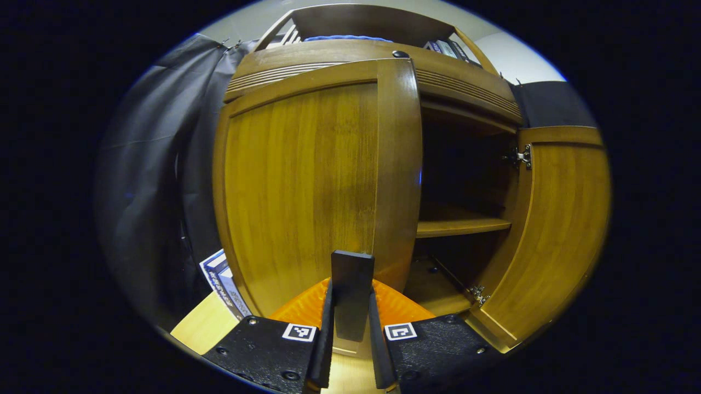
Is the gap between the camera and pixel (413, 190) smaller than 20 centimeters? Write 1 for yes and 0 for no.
1
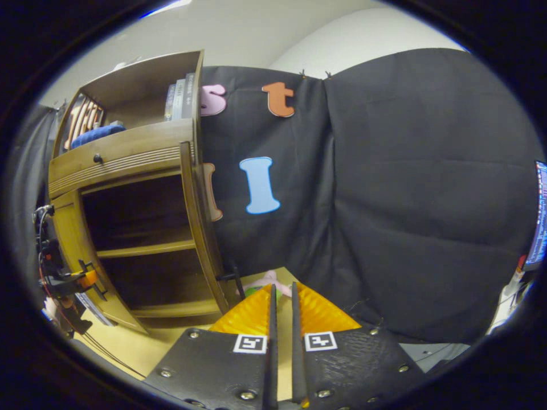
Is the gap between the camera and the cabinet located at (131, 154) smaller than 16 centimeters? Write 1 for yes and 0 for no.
0
